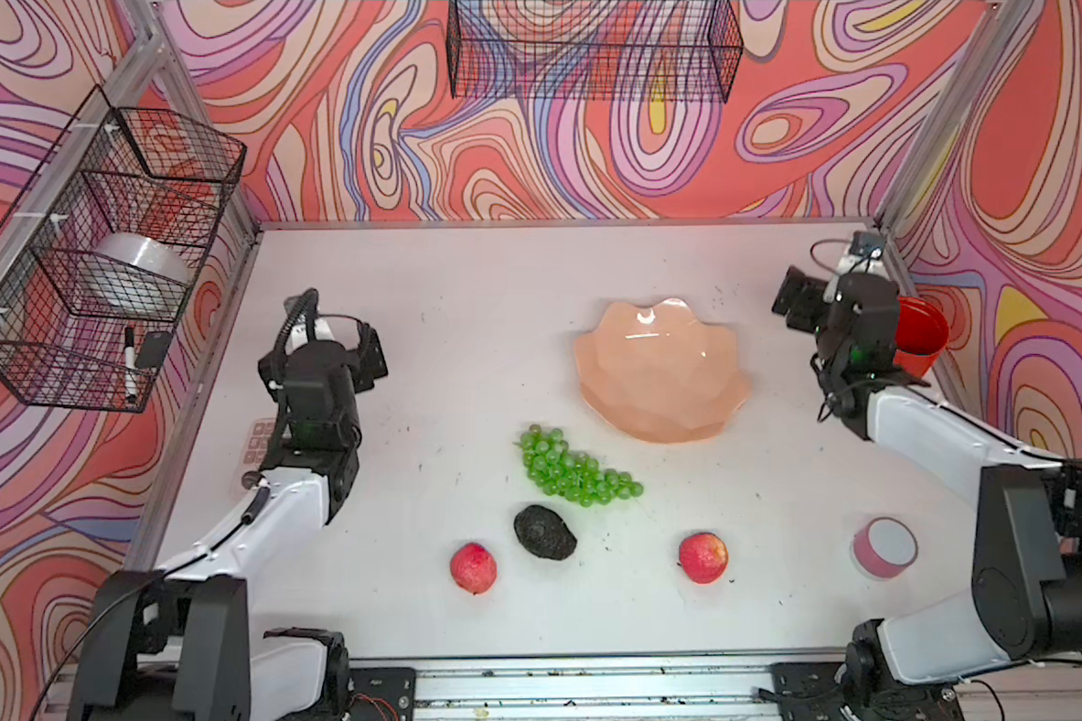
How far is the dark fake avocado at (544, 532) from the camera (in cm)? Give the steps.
Endpoints: (521, 508), (568, 556)
True size ≈ 8.1 cm
Size in pixels = √((568 - 521)² + (556 - 508)²) = 67 px
Focal length ≈ 670 px
Distance from the camera = focal length × true size / size in pixels = 670 × 8.1 / 67 = 81.0 cm
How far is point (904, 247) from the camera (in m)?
1.256
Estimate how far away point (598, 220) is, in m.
1.277
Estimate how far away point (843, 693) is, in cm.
74.7
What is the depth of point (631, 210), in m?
1.276
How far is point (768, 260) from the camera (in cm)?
120.2
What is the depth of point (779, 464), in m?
0.939
